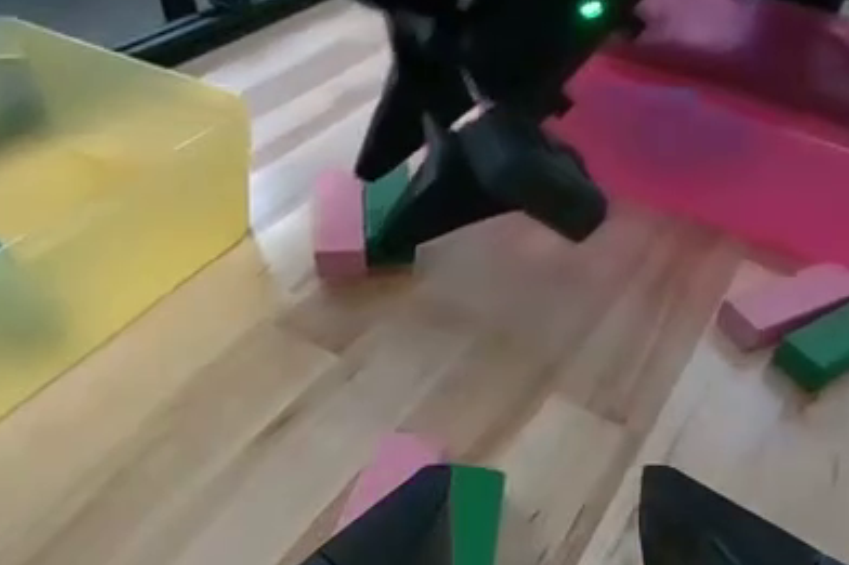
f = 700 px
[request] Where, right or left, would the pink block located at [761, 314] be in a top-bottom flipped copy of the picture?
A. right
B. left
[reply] A
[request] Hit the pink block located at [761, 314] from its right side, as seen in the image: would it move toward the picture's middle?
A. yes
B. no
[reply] A
